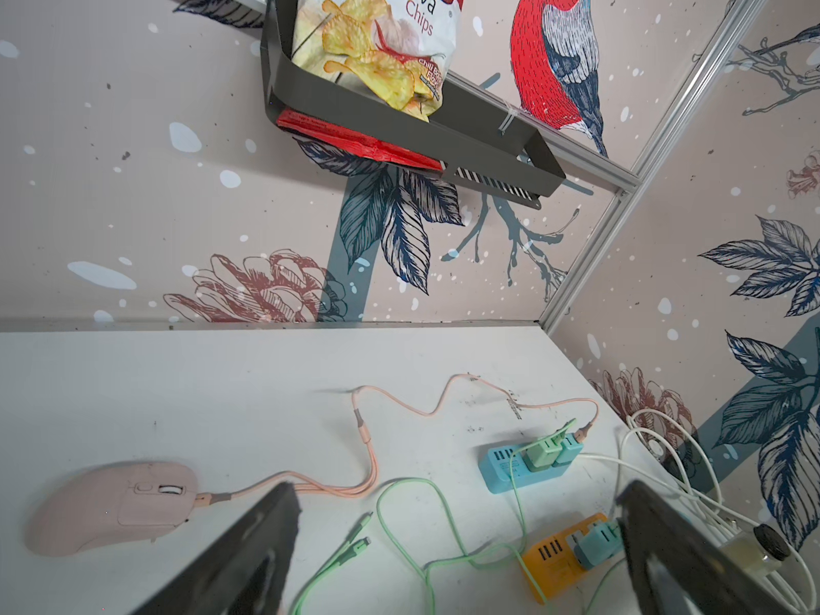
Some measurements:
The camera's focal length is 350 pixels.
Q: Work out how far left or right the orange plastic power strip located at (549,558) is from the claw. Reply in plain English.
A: For the orange plastic power strip located at (549,558): 11.3 cm to the right.
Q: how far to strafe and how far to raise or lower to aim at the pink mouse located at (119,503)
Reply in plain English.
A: 28.7 cm to the left and 18.8 cm down.
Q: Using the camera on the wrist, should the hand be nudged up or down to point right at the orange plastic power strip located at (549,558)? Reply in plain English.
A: Shift down.
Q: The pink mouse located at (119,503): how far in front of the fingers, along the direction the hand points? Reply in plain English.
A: About 12.7 cm.
